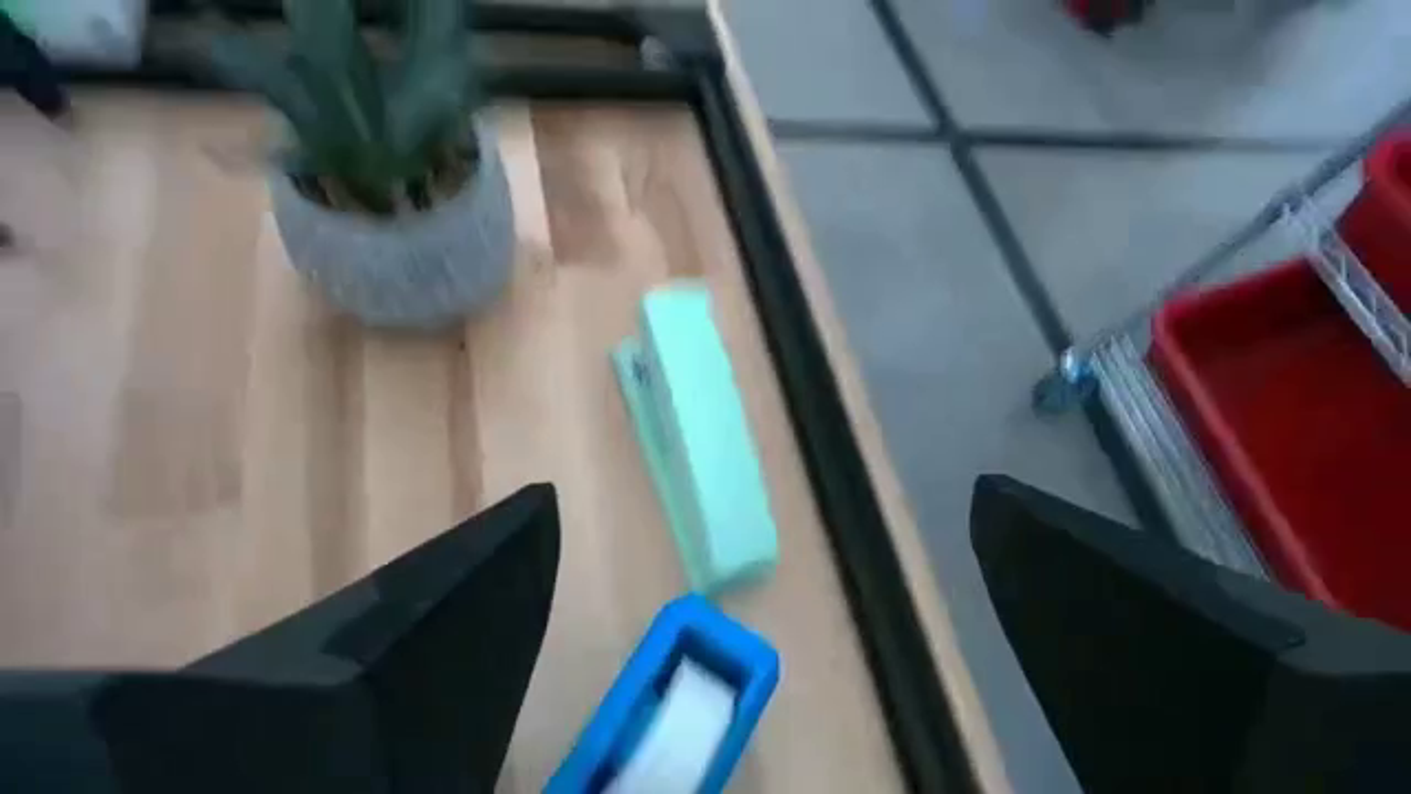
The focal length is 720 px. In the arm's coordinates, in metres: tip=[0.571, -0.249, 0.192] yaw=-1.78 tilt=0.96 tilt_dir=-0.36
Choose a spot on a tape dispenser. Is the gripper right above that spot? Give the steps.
Tape dispenser: at (660, 704)
Going straight down, the gripper lands at: (644, 699)
Offset right in the picture ≈ 0.006 m
Offset up in the picture ≈ -0.001 m
Picture right, in the arm's axes = (cos(yaw), sin(yaw)) = (cos(-1.78), sin(-1.78)) = (-0.208, -0.978)
Picture up, in the arm's axes = (-sin(yaw), cos(yaw)) = (0.978, -0.208)
Move = offset right × picture right + offset up × picture up = 0.006 × (-0.208, -0.978) + (-0.001) × (0.978, -0.208) = (-0.002, -0.006) m
Target = tip + move = (0.571, -0.249) + (-0.002, -0.006) = (0.569, -0.255) m
Length of the move = √((-0.002)² + (-0.006)²) = 0.006 m
Lined up (within 0.02 m)? 0.006 < 0.02, so yes
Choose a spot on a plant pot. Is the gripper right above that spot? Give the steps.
Plant pot: at (395, 239)
Going straight down, the gripper lands at: (644, 699)
Offset right in the picture ≈ -0.109 m
Offset up in the picture ≈ 0.164 m
Picture right, in the arm's axes = (cos(yaw), sin(yaw)) = (cos(-1.78), sin(-1.78)) = (-0.208, -0.978)
Picture up, in the arm's axes = (-sin(yaw), cos(yaw)) = (0.978, -0.208)
Move = offset right × picture right + offset up × picture up = -0.109 × (-0.208, -0.978) + 0.164 × (0.978, -0.208) = (0.183, 0.072) m
Target = tip + move = (0.571, -0.249) + (0.183, 0.072) = (0.754, -0.177) m
Length of the move = √(0.183² + 0.072²) = 0.197 m
Lined up (within 0.02 m)? 0.197 ≥ 0.02, so no
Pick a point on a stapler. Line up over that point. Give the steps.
Stapler: at (706, 462)
Going straight down, the gripper lands at: (644, 699)
Offset right in the picture ≈ 0.021 m
Offset up in the picture ≈ 0.088 m
Picture right, in the arm's axes = (cos(yaw), sin(yaw)) = (cos(-1.78), sin(-1.78)) = (-0.208, -0.978)
Picture up, in the arm's axes = (-sin(yaw), cos(yaw)) = (0.978, -0.208)
Move = offset right × picture right + offset up × picture up = 0.021 × (-0.208, -0.978) + 0.088 × (0.978, -0.208) = (0.082, -0.039) m
Target = tip + move = (0.571, -0.249) + (0.082, -0.039) = (0.653, -0.288) m
Length of the move = √(0.082² + (-0.039)²) = 0.091 m
Lined up already (within 0.02 m)? 0.091 ≥ 0.02, so no
